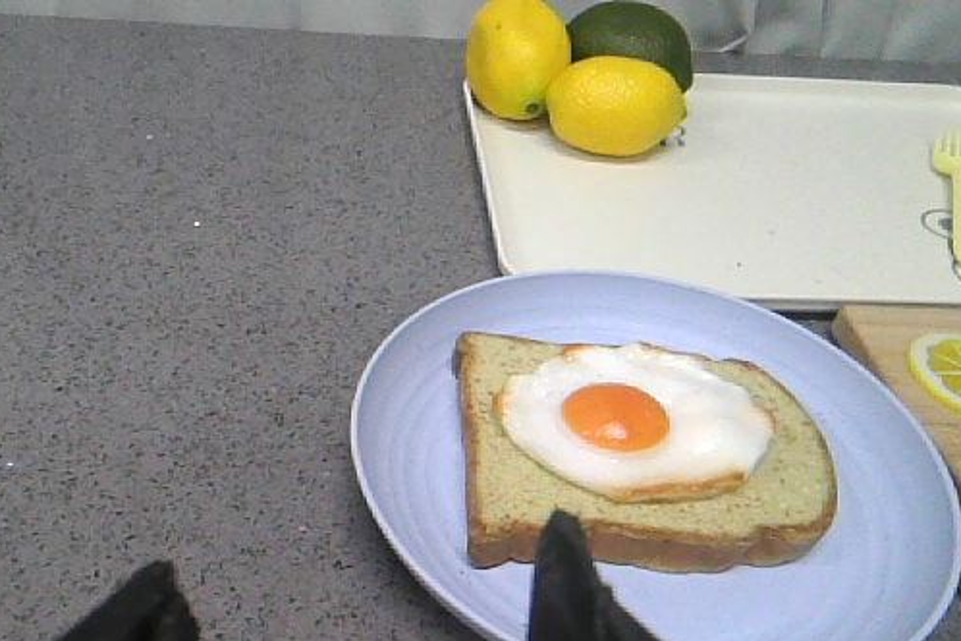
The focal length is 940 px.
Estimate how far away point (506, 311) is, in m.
0.431
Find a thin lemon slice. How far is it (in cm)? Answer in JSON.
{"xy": [954, 365], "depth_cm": 42.2}
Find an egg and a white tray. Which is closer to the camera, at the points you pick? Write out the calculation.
Egg: at (633, 419), depth ≈ 35.9 cm
White tray: at (796, 194), depth ≈ 56.8 cm
Depths: 35.9 < 56.8
Closer: egg
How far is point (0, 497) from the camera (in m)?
0.366
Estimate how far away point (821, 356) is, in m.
0.408
